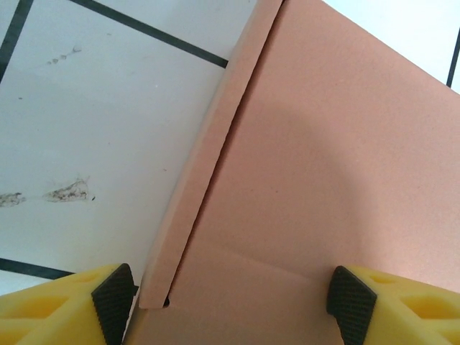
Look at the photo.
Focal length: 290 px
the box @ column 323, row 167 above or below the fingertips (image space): above
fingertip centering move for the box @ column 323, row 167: right by 2.7 centimetres, up by 3.6 centimetres
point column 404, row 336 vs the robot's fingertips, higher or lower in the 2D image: lower
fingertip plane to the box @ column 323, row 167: 0.8 centimetres
